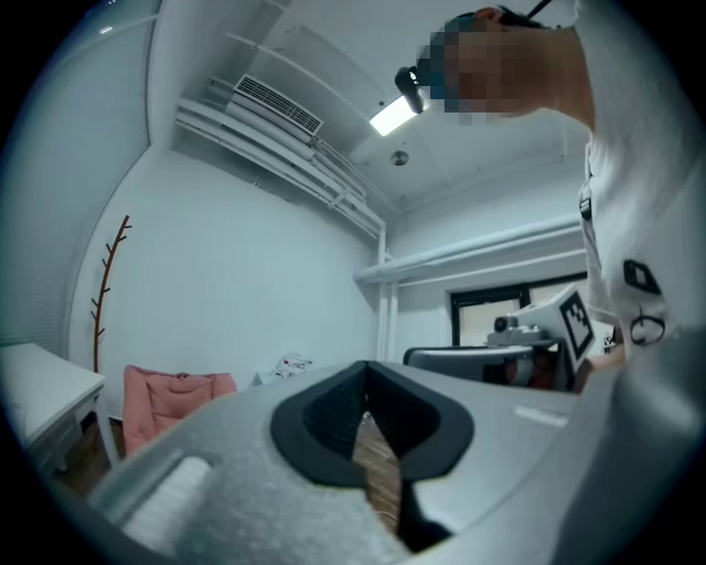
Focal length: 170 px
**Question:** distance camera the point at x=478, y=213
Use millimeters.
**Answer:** 1698mm or so.

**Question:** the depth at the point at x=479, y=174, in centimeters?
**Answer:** It's roughly 169.0cm from the lens.

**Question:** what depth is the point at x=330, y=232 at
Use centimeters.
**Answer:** Somewhere near 219.0cm.

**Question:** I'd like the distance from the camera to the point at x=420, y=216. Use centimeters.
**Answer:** Approximately 227.1cm.

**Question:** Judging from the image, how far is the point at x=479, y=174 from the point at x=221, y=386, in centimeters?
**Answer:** I get 329.4cm.

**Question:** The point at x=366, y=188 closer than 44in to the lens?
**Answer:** no

